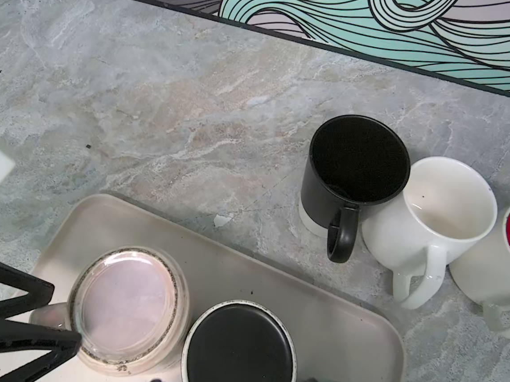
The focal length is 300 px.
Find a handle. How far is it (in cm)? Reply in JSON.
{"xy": [345, 221], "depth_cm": 26.7}
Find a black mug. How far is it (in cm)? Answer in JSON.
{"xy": [357, 166], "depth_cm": 32.6}
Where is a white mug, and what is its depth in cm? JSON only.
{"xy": [425, 227], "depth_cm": 26.4}
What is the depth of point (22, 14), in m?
0.51
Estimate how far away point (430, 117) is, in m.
0.43
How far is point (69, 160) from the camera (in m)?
0.38
